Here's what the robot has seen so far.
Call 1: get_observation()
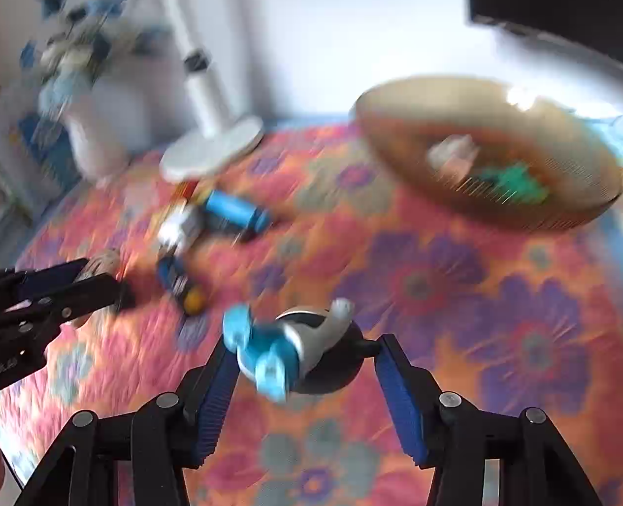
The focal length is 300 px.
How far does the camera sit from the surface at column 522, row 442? 52 millimeters.
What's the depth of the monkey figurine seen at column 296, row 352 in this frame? 91 millimeters.
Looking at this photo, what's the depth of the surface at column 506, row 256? 199 millimeters.
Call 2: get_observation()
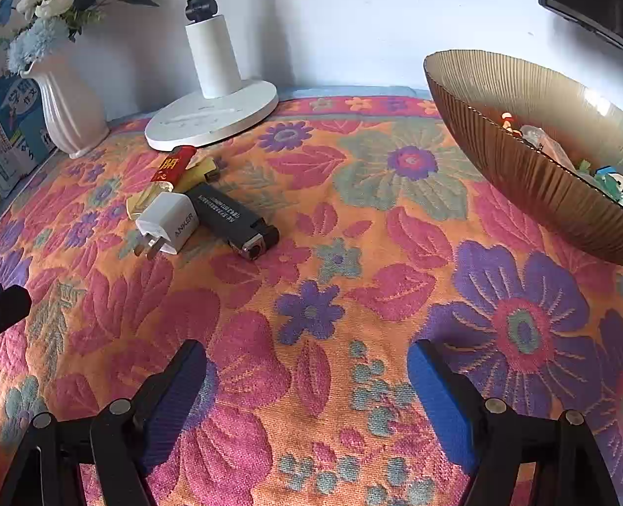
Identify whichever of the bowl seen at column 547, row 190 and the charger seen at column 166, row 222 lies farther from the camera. The charger.
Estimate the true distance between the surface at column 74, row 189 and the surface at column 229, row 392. 295 millimeters.
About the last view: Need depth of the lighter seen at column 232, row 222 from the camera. 171 millimeters.
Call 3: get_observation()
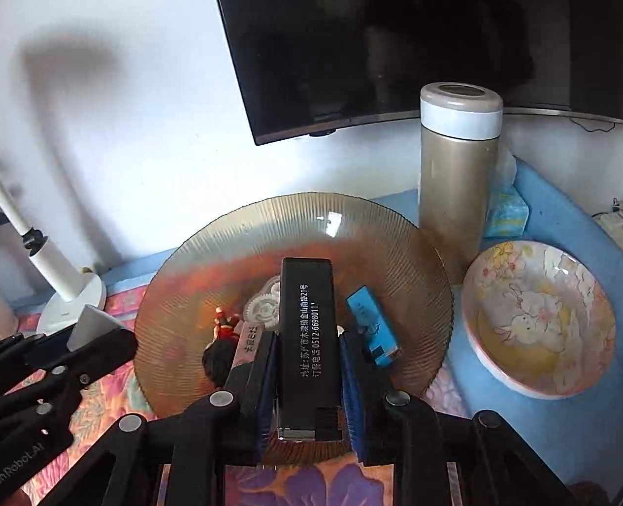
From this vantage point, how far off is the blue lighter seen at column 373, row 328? 245 millimeters.
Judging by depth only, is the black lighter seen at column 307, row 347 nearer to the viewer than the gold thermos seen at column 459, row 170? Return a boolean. True
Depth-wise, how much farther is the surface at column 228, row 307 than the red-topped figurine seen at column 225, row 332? 61 millimeters.
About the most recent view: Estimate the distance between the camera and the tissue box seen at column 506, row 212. 309 millimeters.
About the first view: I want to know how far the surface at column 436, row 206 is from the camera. 249 millimeters.
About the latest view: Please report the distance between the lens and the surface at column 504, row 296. 271 millimeters.
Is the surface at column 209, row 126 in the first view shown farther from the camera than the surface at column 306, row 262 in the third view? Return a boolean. True
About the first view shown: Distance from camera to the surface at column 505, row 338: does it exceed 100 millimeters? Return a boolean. True
